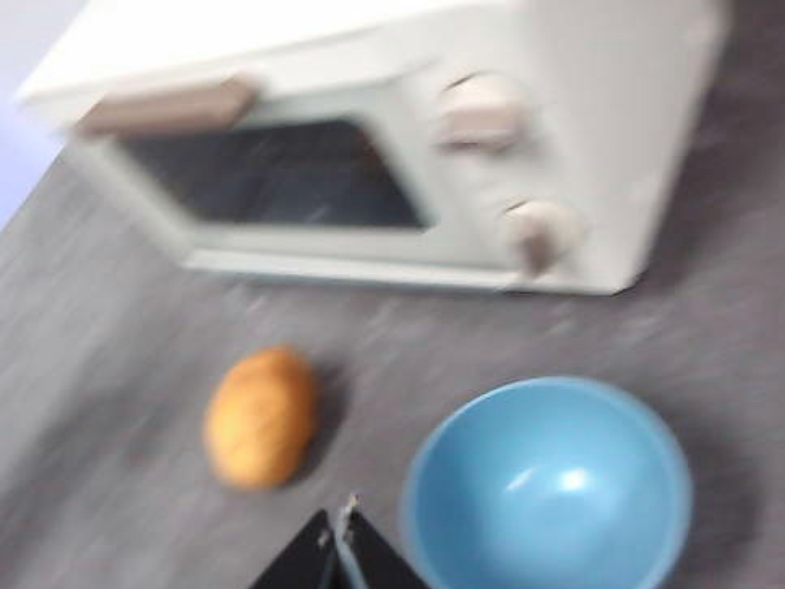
Input: From the middle of the image, which direction, left or right, should a sideways sweep go so that it reaches the border having never met the potato?
Output: right
Input: Compared with the left side of the image, does the right side show more or less of the blue bowl seen at 549,494?
Output: more
Input: Turning the picture 90 degrees clockwise into portrait, which half would hold the blue bowl seen at 549,494, the top or bottom?
Output: bottom
